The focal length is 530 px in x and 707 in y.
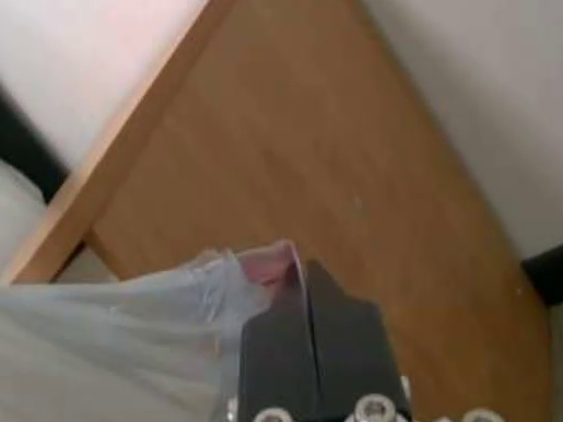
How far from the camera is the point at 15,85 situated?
2.344 ft

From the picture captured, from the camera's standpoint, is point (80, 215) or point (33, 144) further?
point (33, 144)

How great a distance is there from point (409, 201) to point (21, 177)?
553 mm

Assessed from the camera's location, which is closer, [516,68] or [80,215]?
[80,215]

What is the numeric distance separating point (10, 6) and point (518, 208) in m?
0.61

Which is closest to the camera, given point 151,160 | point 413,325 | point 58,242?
point 58,242

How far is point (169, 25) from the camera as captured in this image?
1.899 feet

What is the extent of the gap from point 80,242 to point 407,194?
285 mm

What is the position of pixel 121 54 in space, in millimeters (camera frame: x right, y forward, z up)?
(-188, 622, 139)

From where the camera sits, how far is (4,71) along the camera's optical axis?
2.327ft

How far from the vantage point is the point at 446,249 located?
1.532 ft

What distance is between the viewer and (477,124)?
51.0cm

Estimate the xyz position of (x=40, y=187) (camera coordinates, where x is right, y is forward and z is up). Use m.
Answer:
(-0.343, 0.751, 0.025)

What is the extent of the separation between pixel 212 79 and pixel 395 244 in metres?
0.18

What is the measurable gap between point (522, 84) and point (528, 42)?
3.2 centimetres

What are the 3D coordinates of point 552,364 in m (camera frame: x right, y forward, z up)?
(0.278, 0.544, -0.118)

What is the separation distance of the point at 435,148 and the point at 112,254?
0.34m

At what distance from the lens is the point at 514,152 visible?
0.51 meters

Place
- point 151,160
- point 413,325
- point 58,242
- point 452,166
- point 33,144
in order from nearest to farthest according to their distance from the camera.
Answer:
point 58,242, point 151,160, point 413,325, point 452,166, point 33,144

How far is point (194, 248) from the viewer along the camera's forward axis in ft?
0.93

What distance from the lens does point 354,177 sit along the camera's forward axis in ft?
1.32

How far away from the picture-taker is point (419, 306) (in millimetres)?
414

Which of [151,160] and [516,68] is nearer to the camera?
[151,160]
